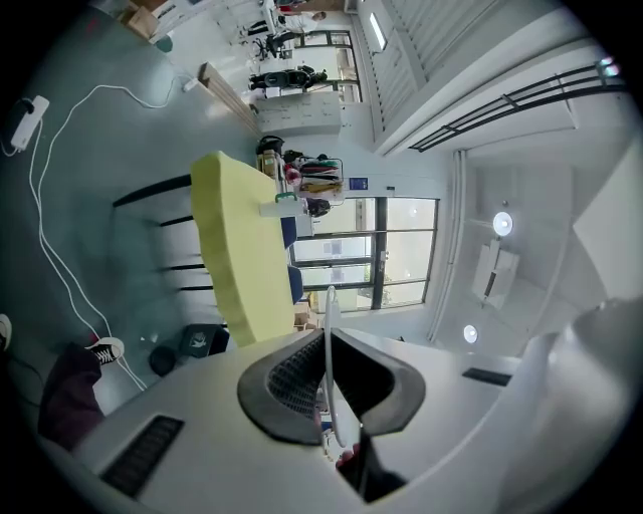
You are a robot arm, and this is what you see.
1. Estimate how far from the lens the spot at pixel x=313, y=188 is. Measure in feet. No need to be exact.
9
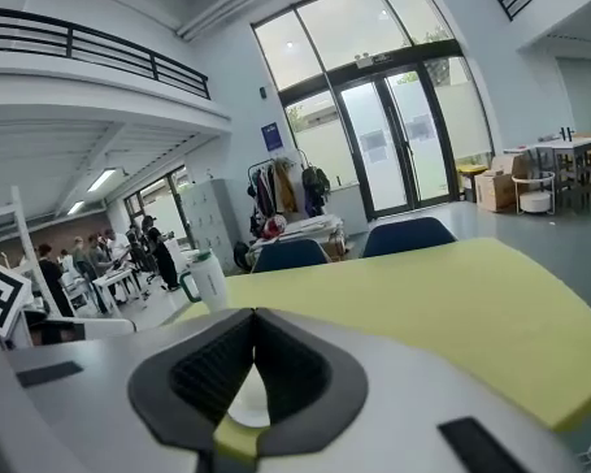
2. Estimate how far from the lens the spot at pixel x=366, y=64 is. Measure in feet. No need to be exact.
9
